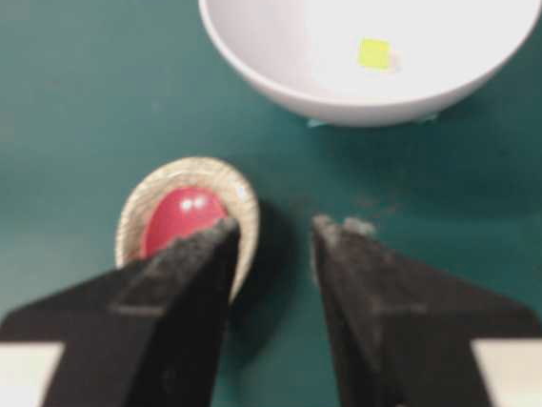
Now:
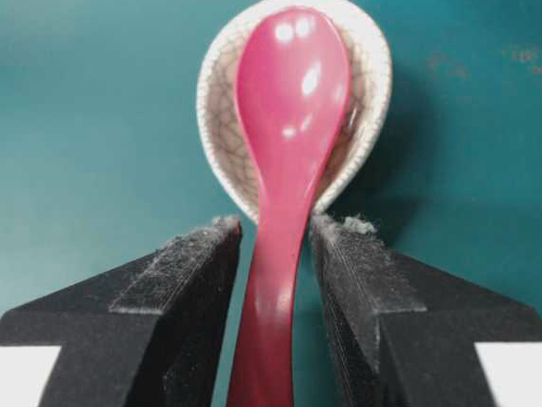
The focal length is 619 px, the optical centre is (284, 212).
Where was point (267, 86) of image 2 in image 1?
[169, 234]
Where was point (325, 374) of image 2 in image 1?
out of view
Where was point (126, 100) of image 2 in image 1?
[67, 222]
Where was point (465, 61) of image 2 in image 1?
[324, 202]
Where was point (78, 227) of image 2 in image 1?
hidden
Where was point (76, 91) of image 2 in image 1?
[27, 212]
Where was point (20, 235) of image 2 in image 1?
out of view
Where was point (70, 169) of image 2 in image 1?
[21, 280]
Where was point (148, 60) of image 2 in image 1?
[85, 188]
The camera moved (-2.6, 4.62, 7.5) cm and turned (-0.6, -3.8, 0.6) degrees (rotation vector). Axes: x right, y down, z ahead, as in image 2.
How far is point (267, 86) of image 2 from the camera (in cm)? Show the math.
Match in image 1: (169, 234)
Lens distortion: small
With the camera's turn undone = (169, 234) rotated by (0.6, 3.8, -0.6) degrees = (211, 228)
Disparity in y = 228 − 86 = 142 px
Pixels from centre = 228 − 212 = 16 px
Depth = (focal length × move down − pixels from centre × move ahead) ÷ disparity = (619 × 4.62 − 16 × 7.5) ÷ 142 = (2859.78 − 120) ÷ 142 = 2739.78 ÷ 142 = 19.3 cm
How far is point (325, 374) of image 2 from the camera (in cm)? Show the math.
Match in image 1: out of view, so can't triangulate
Depth by eye ≈ 18.1 cm
